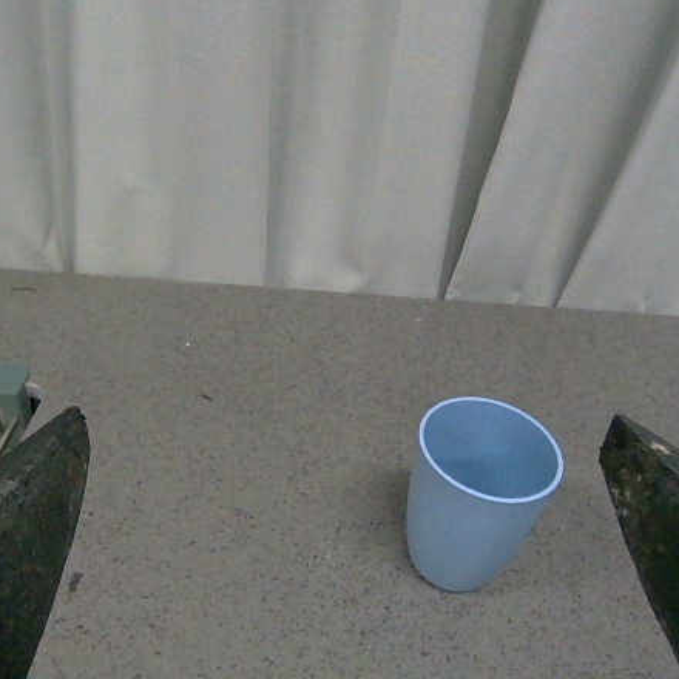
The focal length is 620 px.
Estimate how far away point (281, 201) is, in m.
0.620
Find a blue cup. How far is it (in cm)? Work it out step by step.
Pixel: (488, 469)
Edge pixels: (465, 590), (500, 402)
Span in the image = sqrt((500 - 465)^2 + (590 - 402)^2) = 191 px
Physical span: about 11.5 cm
Depth = focal length * physical span / span in the image = 620 * 11.5 / 191 = 37.3 cm
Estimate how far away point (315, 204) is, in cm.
61.8
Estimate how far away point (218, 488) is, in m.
0.431
